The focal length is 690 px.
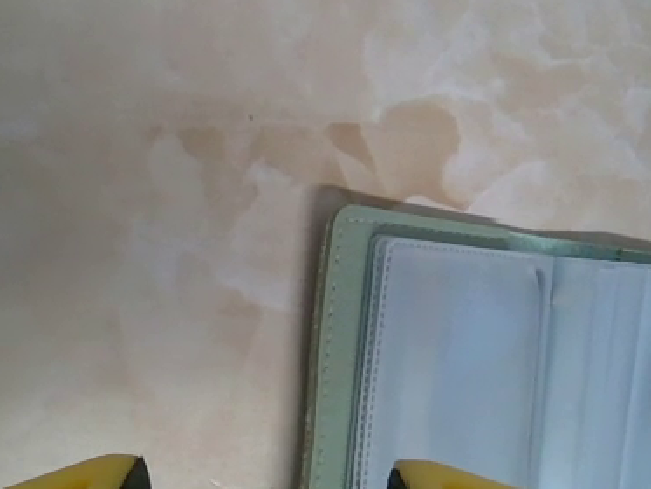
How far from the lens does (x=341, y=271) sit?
160 mm

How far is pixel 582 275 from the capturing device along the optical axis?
0.200 m

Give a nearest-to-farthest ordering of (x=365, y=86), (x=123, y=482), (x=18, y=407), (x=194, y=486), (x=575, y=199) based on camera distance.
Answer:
(x=123, y=482) < (x=18, y=407) < (x=194, y=486) < (x=365, y=86) < (x=575, y=199)

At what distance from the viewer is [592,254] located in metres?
0.207

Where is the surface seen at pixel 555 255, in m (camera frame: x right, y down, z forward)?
(0.064, 0.003, 0.197)

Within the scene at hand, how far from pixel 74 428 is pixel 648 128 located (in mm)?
192

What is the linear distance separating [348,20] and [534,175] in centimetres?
7.2

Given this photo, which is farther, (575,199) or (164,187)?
(575,199)

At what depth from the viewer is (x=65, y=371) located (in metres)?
0.127

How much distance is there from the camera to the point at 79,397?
0.423ft

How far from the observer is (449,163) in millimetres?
179

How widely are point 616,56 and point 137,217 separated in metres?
0.157

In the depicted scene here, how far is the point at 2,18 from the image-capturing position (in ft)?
0.389

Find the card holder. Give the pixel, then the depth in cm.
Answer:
(536, 392), 19.2 cm

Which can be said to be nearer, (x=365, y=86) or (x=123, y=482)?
(x=123, y=482)

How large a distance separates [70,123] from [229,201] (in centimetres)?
3.6

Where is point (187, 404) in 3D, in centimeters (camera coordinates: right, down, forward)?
(-2.9, 3.3, 14.1)

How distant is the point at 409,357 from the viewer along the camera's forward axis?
0.548 feet
